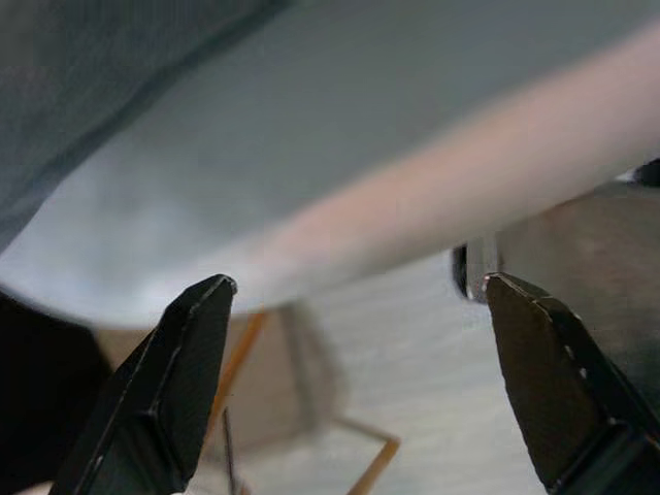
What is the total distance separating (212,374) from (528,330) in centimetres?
6.8

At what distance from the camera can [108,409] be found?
65 millimetres

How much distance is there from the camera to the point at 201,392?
0.276 feet

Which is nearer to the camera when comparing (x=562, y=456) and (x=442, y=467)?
(x=562, y=456)

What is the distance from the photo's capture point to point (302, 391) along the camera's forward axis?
32.99 inches

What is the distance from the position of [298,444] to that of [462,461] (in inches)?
12.97

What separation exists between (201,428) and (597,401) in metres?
0.07

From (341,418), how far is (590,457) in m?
0.83

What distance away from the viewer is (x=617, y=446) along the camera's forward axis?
6.4 centimetres

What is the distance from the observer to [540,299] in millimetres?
85

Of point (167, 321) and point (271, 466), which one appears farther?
point (271, 466)

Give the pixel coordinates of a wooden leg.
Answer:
[238, 361]

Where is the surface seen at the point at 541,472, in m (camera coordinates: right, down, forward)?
(0.040, 0.044, 0.081)

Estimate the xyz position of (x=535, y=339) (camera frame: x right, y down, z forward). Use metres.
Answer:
(0.040, 0.019, 0.084)

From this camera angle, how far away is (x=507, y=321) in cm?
9.8

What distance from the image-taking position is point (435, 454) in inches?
32.74

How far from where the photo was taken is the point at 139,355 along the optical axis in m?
0.07

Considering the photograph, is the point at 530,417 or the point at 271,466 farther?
the point at 271,466
